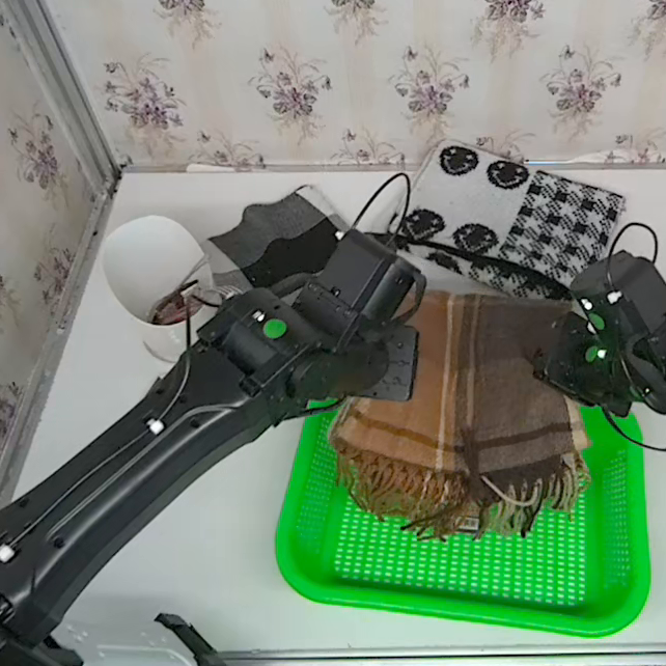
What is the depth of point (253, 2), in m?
1.050
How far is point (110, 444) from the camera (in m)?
0.449
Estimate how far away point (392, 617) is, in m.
0.724
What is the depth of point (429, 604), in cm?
72.7
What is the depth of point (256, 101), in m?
1.173
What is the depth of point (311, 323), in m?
0.519
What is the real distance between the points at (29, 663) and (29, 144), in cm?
83.9
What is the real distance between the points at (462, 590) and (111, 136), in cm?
87.5
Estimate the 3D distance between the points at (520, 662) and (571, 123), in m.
0.775
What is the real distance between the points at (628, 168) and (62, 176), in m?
0.894
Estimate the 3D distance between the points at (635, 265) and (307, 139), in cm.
77.0
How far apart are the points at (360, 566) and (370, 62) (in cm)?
68.9
